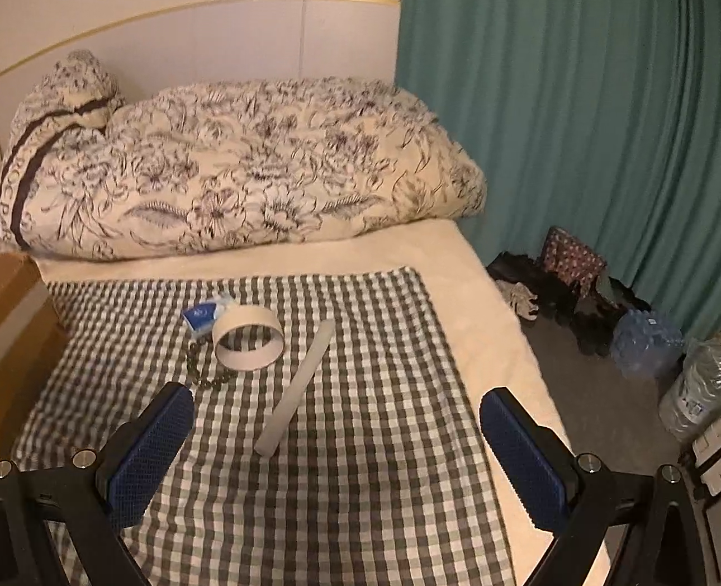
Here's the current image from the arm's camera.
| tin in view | False. |
| pixel of the stick | (297, 391) |
| measured depth of the teal curtain at (589, 107) | 1154 mm. |
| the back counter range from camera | No back counter visible. |
